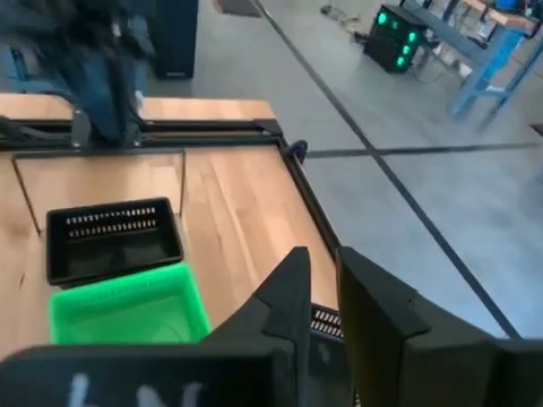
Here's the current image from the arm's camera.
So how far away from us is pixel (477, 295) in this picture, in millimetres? Its depth is about 1872 millimetres.
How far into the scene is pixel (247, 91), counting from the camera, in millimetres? It's 2824 millimetres away.
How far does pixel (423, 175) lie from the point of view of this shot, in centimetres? It's roughly 253.4 centimetres from the lens.
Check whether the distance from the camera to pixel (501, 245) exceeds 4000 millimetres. nope
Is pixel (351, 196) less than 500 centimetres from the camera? yep
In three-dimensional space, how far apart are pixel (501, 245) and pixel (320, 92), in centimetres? It's about 180.0 centimetres.
